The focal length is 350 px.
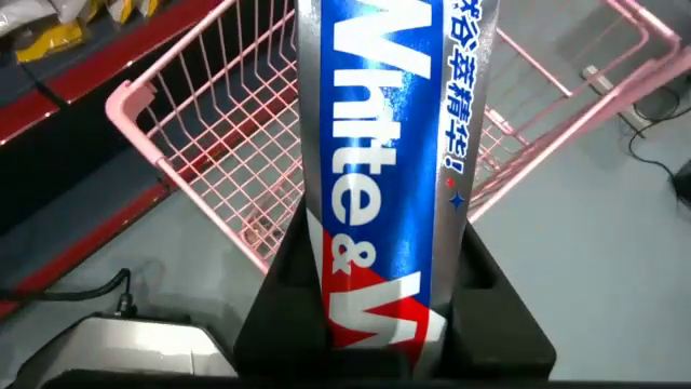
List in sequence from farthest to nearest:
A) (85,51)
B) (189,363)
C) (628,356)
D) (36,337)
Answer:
(628,356) → (36,337) → (189,363) → (85,51)

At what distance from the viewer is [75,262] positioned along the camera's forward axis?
92.9cm

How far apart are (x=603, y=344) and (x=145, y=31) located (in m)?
1.426

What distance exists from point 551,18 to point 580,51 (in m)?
0.167

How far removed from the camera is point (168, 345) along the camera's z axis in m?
0.726

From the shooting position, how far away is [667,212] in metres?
1.180

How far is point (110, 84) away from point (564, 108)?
1.360m

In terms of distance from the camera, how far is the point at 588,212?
114.3 cm

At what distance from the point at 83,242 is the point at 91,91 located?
1.567ft

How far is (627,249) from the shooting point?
1.134m

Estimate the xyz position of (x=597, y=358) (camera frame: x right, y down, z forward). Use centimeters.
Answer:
(77.1, 47.7, 105.3)

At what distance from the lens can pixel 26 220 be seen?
0.881 m

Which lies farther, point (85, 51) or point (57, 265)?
point (57, 265)

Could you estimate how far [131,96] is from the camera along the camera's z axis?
13.49 inches

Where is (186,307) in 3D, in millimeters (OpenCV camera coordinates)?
(-431, 301, 978)

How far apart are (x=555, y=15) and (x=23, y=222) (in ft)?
6.093

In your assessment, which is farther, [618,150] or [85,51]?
[618,150]

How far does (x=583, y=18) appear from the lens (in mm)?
1357

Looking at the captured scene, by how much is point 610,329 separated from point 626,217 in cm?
36.7

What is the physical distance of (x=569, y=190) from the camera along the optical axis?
114.8cm

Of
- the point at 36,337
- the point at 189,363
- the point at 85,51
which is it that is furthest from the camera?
the point at 36,337

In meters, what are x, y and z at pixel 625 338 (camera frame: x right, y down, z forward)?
(0.876, 0.428, 1.077)

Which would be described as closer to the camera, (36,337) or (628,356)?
(36,337)
